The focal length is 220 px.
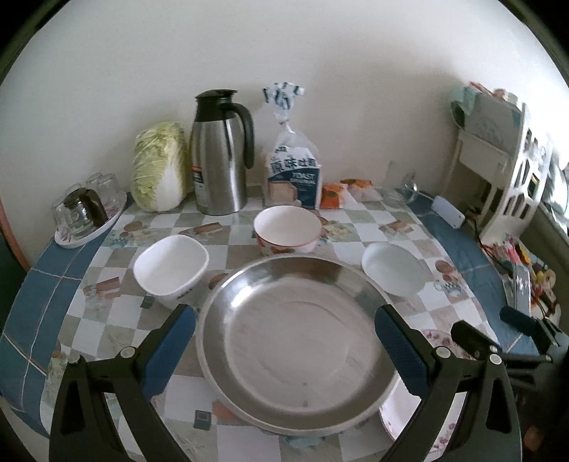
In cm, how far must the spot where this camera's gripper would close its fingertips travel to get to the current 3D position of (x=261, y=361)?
13.2

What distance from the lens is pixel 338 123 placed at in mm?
516

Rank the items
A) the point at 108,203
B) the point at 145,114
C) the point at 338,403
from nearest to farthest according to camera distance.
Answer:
the point at 338,403 → the point at 145,114 → the point at 108,203

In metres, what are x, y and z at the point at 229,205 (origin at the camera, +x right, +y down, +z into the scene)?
(-0.121, -0.086, 0.477)

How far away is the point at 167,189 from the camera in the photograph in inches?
16.73

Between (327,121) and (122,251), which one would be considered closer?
(122,251)

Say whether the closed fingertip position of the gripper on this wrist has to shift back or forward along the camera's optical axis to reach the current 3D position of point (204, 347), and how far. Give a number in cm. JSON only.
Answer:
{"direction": "forward", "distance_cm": 6.4}

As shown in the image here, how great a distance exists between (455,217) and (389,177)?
0.241 m

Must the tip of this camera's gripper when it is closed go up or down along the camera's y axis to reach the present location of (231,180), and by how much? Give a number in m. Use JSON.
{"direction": "up", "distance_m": 0.172}

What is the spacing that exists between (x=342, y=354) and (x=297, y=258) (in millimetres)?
143

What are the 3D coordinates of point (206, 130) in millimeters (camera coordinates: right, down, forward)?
(-155, -226, 374)

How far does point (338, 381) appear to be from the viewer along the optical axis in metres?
0.204

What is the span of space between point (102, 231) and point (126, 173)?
22.3cm

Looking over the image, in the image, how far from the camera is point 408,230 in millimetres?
472

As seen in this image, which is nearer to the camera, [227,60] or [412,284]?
[412,284]

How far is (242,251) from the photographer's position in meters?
0.393

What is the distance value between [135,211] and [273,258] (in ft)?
1.417

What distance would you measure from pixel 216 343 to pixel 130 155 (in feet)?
1.961

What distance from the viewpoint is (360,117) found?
0.504 metres

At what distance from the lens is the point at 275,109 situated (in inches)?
16.72

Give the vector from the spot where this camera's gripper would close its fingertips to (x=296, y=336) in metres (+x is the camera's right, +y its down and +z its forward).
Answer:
(0.015, 0.076, 0.116)

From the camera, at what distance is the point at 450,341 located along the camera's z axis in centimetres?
23.0

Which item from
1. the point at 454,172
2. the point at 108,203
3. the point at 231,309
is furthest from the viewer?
the point at 454,172

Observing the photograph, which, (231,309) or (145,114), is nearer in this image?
(231,309)

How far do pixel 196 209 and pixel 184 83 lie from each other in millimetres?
340

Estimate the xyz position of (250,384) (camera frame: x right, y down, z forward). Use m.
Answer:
(-0.035, 0.148, 0.193)

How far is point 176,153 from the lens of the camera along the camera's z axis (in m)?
0.398
